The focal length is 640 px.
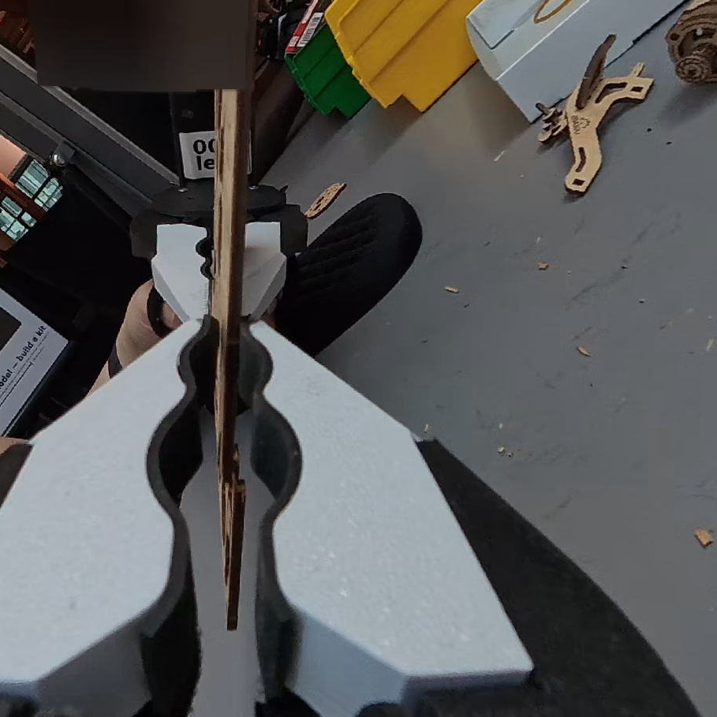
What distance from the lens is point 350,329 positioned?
0.377 metres

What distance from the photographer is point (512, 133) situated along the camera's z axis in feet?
1.317

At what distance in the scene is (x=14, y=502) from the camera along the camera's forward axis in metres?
0.076

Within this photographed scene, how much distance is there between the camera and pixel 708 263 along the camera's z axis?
0.224m

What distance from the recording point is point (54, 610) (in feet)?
0.209
